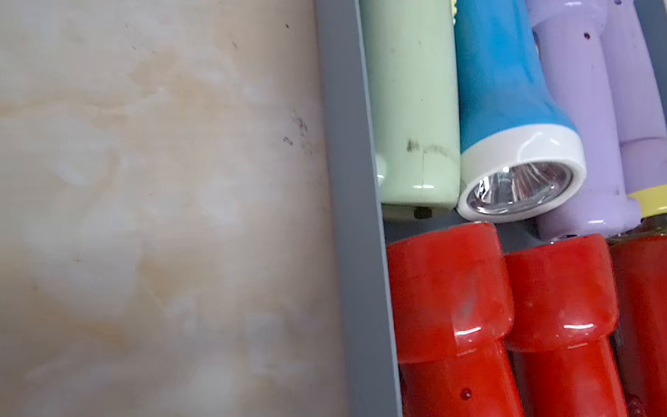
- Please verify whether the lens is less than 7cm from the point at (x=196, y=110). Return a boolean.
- false
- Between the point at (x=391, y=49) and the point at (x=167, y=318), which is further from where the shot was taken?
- the point at (x=391, y=49)
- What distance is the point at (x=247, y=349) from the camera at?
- 13.8cm
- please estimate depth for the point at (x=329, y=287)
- 15.5cm
